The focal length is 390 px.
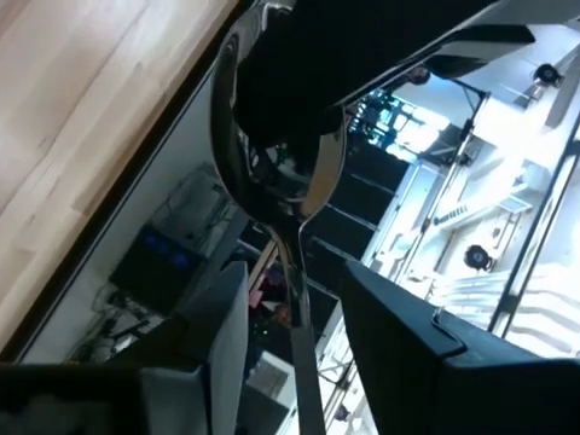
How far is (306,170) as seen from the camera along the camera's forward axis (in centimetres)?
10.3

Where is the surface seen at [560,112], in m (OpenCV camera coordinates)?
(2.674, -1.038, 4.024)

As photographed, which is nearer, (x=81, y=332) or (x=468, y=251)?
(x=81, y=332)

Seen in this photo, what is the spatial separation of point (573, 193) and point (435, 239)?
5.796 feet

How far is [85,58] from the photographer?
1.047ft

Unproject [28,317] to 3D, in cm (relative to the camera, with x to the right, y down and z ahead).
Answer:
(-29.2, 11.1, 41.9)

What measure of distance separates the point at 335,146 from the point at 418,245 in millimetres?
4652

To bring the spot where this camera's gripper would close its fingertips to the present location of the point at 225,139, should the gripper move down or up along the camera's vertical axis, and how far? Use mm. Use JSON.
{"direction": "up", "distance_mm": 38}

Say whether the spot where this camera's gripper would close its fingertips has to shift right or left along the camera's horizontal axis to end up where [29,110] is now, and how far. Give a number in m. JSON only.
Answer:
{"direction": "left", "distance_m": 0.207}

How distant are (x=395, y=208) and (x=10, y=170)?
4444mm

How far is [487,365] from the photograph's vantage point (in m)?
0.054

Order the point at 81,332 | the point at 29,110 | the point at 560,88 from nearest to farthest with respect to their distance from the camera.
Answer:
the point at 29,110
the point at 81,332
the point at 560,88

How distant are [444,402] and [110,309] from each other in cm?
310.5

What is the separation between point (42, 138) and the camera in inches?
12.53

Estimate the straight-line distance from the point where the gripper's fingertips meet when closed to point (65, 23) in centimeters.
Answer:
29.6

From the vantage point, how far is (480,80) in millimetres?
4270

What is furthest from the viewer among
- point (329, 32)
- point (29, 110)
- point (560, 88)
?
point (560, 88)

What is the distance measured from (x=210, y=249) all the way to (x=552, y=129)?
3.544m

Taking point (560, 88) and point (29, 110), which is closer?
point (29, 110)

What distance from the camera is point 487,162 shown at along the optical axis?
445.3 cm

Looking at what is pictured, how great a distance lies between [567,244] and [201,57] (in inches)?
115.08

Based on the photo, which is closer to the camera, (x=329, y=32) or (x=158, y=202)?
(x=329, y=32)

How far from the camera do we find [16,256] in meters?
0.358

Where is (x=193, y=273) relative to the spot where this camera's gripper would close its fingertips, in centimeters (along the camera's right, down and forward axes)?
(-65.1, 35.9, 250.1)

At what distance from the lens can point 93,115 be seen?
0.364 m

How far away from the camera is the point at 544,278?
8.597ft

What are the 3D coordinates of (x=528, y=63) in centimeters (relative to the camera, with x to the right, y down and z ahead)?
(251.2, -162.6, 425.6)
